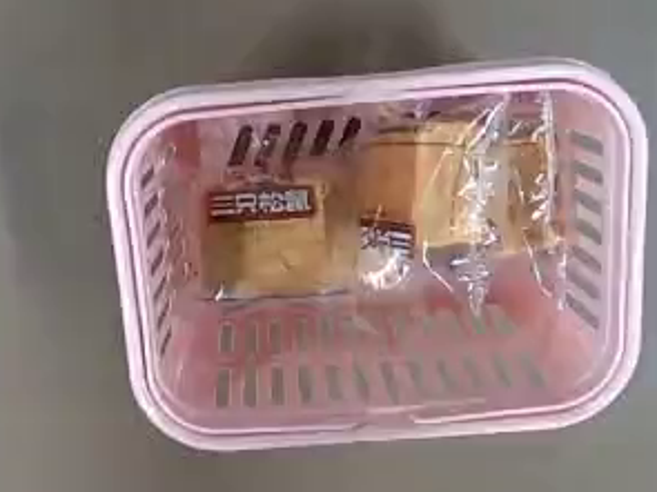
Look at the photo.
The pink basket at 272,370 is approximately 27.7 centimetres in width.
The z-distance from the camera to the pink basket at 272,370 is 53.1 centimetres.
